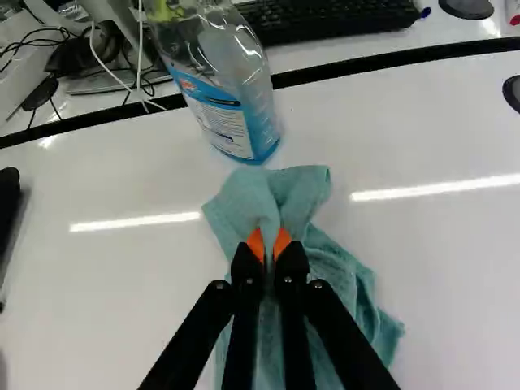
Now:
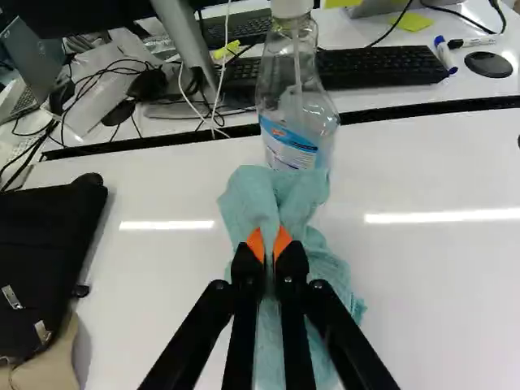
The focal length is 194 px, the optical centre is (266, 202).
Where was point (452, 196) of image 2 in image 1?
[424, 159]
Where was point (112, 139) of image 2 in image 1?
[30, 125]
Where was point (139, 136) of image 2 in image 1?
[59, 118]
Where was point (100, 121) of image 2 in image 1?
[20, 106]
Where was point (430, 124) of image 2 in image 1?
[399, 76]
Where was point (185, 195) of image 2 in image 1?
[110, 184]
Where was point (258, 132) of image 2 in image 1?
hidden
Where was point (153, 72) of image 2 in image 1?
[73, 41]
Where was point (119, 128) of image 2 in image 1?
[38, 111]
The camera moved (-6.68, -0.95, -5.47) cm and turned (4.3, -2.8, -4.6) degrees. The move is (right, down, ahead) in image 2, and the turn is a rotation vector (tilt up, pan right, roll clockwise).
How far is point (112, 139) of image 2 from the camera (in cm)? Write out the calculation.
Same point in image 1: (30, 125)
Lens distortion: too large to triangulate
Depth ≈ 44.0 cm
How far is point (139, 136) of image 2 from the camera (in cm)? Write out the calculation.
Same point in image 1: (59, 118)
Lens distortion: too large to triangulate
Depth ≈ 43.3 cm
